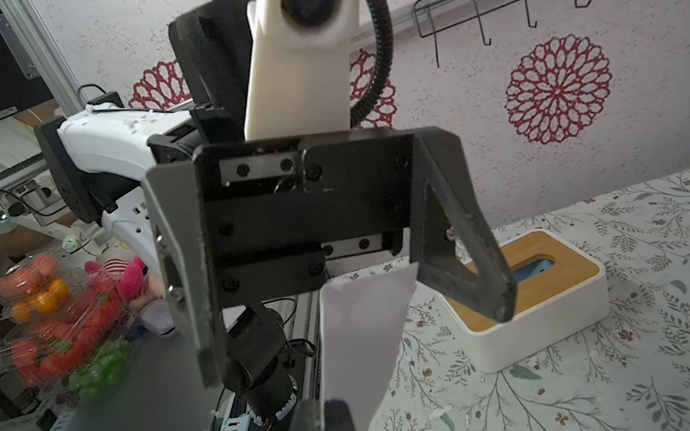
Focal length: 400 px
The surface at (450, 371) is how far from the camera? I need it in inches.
20.3 in
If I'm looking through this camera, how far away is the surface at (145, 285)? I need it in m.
0.889 m
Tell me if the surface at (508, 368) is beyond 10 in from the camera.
yep
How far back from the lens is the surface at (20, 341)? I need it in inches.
26.4 in
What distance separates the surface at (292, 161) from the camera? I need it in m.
0.168 m
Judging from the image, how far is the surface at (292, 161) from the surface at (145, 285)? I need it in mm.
858 mm
